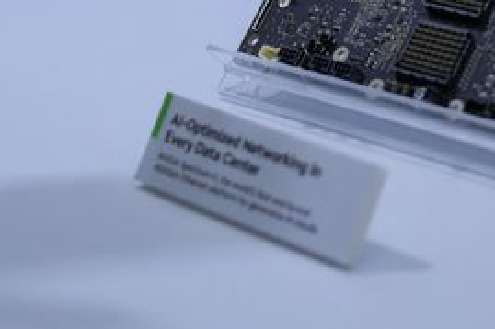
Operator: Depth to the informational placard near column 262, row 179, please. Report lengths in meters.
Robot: 1.189
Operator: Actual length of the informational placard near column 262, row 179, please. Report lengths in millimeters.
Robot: 105
